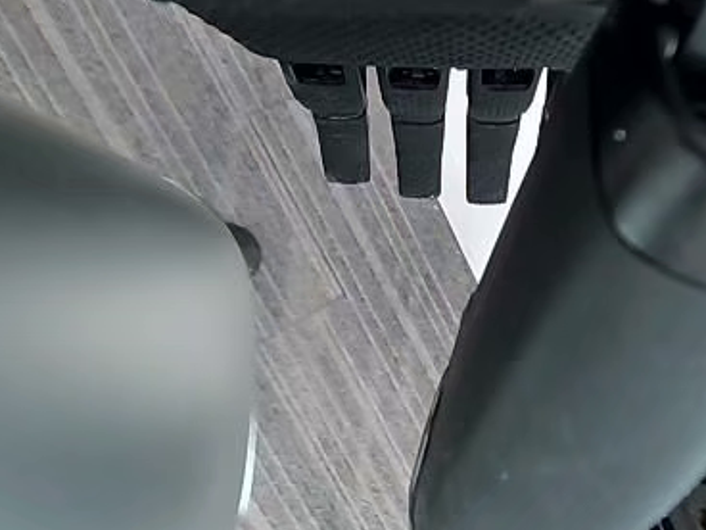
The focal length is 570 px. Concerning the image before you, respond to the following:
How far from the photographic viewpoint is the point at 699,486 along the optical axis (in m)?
0.460

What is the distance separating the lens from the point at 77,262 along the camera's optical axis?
0.116m

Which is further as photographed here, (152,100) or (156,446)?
(152,100)

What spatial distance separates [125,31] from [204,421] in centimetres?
54.5

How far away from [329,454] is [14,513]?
56.9cm

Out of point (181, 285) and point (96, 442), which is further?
point (181, 285)

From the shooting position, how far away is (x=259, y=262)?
0.611 m

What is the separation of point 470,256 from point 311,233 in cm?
18.7

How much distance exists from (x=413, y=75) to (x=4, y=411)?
9.3 centimetres

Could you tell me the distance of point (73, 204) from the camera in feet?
0.405

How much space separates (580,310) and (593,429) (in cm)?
1.4

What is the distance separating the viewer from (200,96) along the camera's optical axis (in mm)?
591

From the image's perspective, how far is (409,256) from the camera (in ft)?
2.134

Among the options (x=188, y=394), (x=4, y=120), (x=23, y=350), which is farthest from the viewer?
(x=4, y=120)

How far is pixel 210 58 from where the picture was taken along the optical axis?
23.29 inches

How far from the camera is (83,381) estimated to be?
0.346 ft

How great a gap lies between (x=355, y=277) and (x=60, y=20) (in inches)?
14.19

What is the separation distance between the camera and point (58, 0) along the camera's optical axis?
1.836 feet

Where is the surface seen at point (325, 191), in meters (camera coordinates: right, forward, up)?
(-0.027, 0.626, 0.080)

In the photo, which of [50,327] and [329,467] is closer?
[50,327]

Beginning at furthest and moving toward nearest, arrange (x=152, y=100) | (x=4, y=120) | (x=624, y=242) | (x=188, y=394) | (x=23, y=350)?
(x=152, y=100) → (x=4, y=120) → (x=188, y=394) → (x=23, y=350) → (x=624, y=242)

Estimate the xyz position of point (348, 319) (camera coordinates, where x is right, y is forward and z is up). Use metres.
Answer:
(-0.002, 0.635, -0.059)

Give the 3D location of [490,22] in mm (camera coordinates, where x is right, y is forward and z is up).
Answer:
(19, 75, 33)
